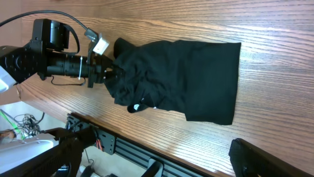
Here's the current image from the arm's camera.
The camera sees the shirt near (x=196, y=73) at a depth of 15.2 inches.
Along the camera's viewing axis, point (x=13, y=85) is 11.8 inches out.
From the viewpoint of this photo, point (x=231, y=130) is 14.8 inches away.
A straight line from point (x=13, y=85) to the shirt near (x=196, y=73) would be 15.1 inches long.
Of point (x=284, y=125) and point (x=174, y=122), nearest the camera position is point (x=284, y=125).
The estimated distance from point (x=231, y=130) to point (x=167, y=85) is 7.5 inches.
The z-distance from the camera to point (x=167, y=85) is 16.3 inches.
